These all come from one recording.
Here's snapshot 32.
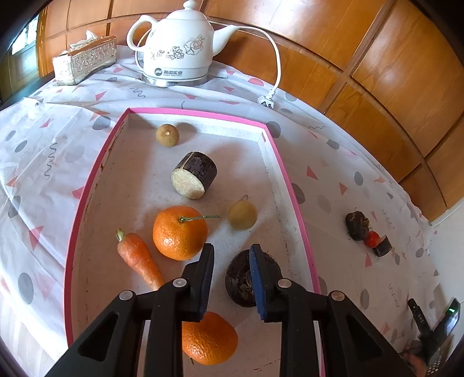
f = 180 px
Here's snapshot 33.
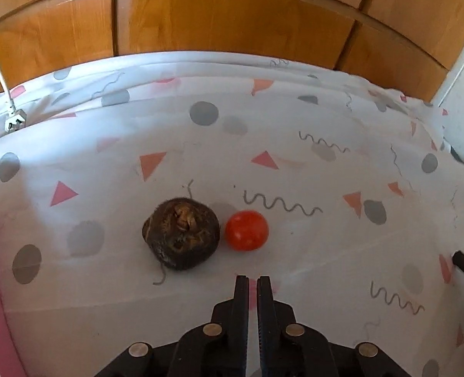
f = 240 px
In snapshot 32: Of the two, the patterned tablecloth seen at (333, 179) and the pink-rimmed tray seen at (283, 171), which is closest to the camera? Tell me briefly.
The pink-rimmed tray.
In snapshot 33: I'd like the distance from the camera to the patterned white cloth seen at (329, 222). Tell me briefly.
Estimated at 18.6 centimeters.
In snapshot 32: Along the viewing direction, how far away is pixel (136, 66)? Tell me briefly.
It's roughly 30.6 centimeters from the lens.
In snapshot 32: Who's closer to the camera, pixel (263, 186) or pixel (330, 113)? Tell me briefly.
It's pixel (263, 186).
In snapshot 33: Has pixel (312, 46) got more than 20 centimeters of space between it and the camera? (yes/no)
Yes.
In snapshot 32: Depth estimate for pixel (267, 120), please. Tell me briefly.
Approximately 26.2 centimeters.
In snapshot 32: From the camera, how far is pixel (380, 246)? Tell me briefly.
21.0 centimeters or so.
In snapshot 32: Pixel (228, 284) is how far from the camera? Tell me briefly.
12.0 centimeters or so.
